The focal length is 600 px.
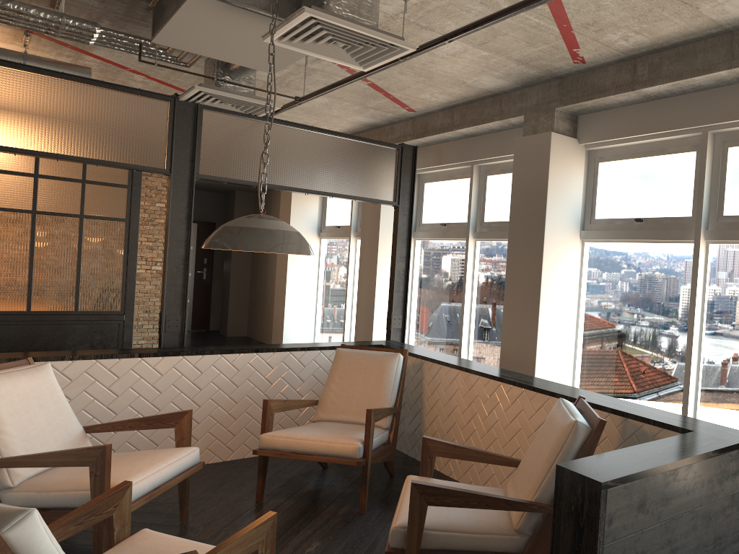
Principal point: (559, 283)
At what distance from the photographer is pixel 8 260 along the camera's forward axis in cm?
489

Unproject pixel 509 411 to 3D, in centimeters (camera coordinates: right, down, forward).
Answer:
(-33, 84, 394)

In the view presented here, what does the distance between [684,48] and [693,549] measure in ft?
9.95

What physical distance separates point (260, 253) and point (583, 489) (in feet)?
33.5

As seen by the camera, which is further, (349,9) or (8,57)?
(8,57)

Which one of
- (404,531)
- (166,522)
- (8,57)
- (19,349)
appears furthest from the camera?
(19,349)

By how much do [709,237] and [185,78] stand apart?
4898mm

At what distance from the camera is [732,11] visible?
11.2ft

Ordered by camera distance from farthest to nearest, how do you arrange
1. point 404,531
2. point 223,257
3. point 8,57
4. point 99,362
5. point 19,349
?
point 223,257, point 19,349, point 8,57, point 99,362, point 404,531

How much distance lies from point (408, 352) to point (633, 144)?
2.47 metres

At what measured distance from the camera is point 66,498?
2737 mm

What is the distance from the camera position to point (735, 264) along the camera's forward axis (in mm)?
4111

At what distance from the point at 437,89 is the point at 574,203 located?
162 centimetres

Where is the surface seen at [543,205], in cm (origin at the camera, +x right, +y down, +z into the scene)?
(-14, -62, 482)

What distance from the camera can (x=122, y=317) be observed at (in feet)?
17.8

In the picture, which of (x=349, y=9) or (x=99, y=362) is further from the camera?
(x=99, y=362)

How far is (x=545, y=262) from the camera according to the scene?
482cm

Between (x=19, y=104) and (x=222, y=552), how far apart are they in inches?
157

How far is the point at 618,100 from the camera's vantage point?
4514 mm

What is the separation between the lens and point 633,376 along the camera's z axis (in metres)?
4.72

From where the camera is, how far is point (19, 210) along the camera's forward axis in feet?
16.1

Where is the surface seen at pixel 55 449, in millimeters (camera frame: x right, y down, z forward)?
(-2548, 844, 3039)
